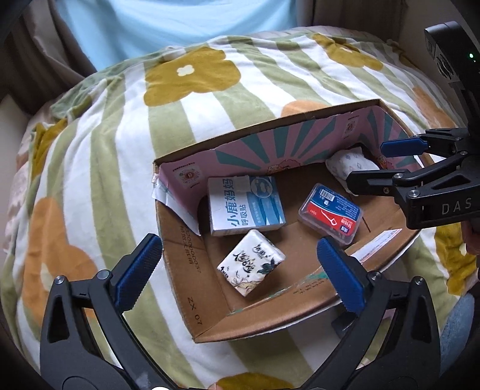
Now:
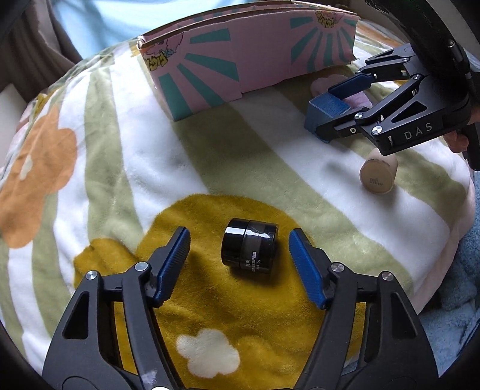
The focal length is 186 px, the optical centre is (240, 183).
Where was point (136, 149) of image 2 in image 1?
[183, 332]
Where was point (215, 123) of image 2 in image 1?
hidden
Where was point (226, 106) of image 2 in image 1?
hidden
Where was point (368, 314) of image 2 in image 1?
on the gripper
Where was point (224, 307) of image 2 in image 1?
out of view
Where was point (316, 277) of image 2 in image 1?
on the gripper
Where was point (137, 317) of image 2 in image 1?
on the gripper
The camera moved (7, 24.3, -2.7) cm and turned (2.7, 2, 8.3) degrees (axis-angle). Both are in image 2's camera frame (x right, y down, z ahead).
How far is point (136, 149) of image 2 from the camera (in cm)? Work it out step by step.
In image 1: (183, 332)
Lens distortion: too large to triangulate
Depth ≈ 18.4 cm
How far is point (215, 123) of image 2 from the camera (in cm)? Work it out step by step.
In image 1: hidden, so can't triangulate
Depth ≈ 19.1 cm
